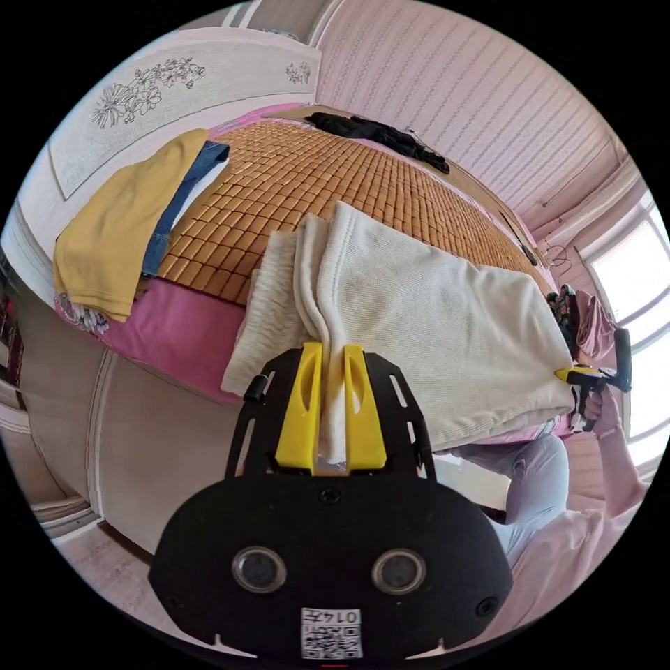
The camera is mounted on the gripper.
Is the surface at (354,195) more distant from the camera than 20 cm? Yes.
Estimate how far from the lens the surface at (353,175) is. Reply in plain English. It's about 44.7 cm away.
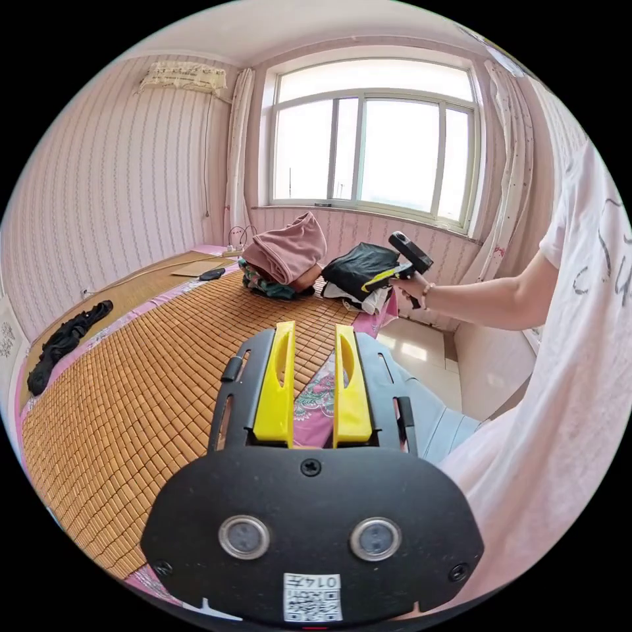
Is the surface at (395,226) more distant from the camera than 300 cm? No.
Estimate how far from the lens the surface at (313,336) is. Reply in plain English. It's about 70.0 cm away.
